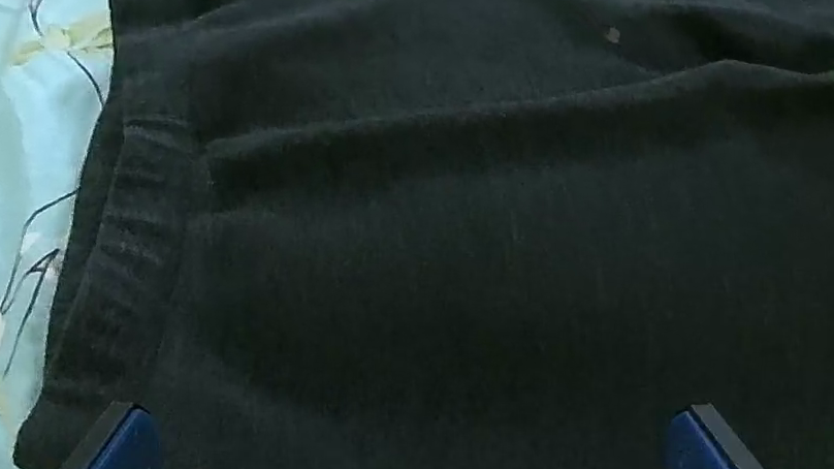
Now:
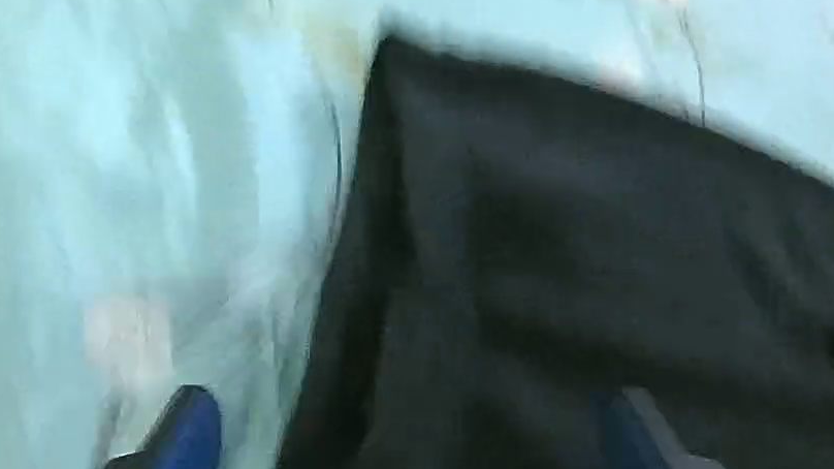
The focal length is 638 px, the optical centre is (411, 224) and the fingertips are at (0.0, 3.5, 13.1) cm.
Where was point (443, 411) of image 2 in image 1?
[186, 275]
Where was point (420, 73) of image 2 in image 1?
[147, 15]
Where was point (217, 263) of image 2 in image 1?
[13, 238]
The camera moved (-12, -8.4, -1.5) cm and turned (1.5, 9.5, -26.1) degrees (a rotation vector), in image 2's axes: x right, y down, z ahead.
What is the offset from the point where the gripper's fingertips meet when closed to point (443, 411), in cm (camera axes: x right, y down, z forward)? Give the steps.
Same point in image 1: (186, 275)
Lens distortion: small
With the camera's turn undone = (186, 275) rotated by (-1.5, -9.5, 26.1) degrees = (59, 158)
Parallax in x = 59 − 443 = -384 px
Pixels from centre = 59 − 411 = -352 px
Depth = (focal length × move right − pixels from centre × move ahead) / parallax = (638 × (-12) − (-352) × (-1.5)) / (-384) = (-7656 − 528) / (-384) = -8184 / (-384) = 21.3 cm
Right of the camera ≈ 1.1 cm
Down from the camera ≈ 6.4 cm
Offset = (right, down, depth) − fingertips = (1.1, 6.4, 21.3) − (0.0, 3.5, 13.1) = (1.1, 2.9, 8.2) cm
Between the fingers? no
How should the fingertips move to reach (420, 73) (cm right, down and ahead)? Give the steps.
Same point in image 1: (147, 15)
Lens distortion: significant, but it mostly cancels in the depth
With the camera's turn undone = (147, 15) rotated by (-1.5, -9.5, 26.1) degrees = (148, -106)
Parallax in x = 148 − 420 = -272 px
Pixels from centre = 148 − 411 = -263 px
Depth = (focal length × move right − pixels from centre × move ahead) / parallax = (638 × (-12) − (-263) × (-1.5)) / (-272) = (-7656 − 394.5) / (-272) = -8050.5 / (-272) = 29.6 cm
Right of the camera = (x − centre x) × depth / focal length = (420 − 411) × 29.6 / 638 = 0.4 cm
Down from the camera = (y − centre y) × depth / focal length = (73 − 224) × 29.6 / 638 = -7.0 cm
Offset = (right, down, depth) − fingertips = (0.4, -7.0, 29.6) − (0.0, 3.5, 13.1) = (0.4, -10.5, 16.5) cm
Between the fingers? no
